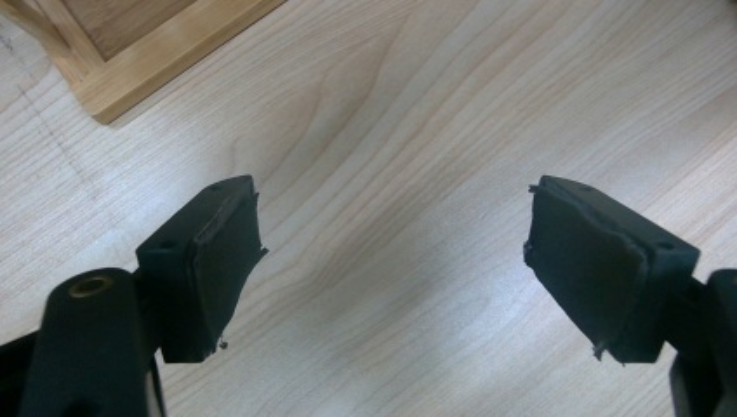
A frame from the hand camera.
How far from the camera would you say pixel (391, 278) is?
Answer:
17.4 centimeters.
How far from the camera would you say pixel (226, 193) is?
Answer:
9.4 centimeters.
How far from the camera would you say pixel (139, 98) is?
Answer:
18.3 centimeters.
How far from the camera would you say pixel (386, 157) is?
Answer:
18.2 centimeters.
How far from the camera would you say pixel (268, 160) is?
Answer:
18.2 centimeters.
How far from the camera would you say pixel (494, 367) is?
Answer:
16.8 centimeters.
